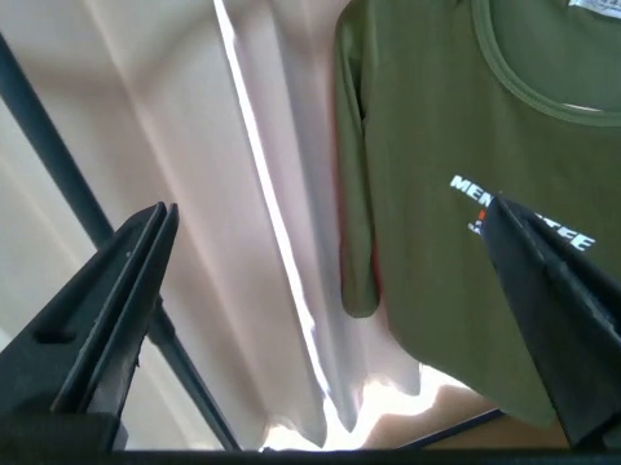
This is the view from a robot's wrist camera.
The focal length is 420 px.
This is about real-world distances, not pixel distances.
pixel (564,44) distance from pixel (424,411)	0.964 m.
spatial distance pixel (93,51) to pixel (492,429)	1.087 m.
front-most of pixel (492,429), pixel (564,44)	Pixel (564,44).
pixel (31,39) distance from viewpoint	0.346 m.
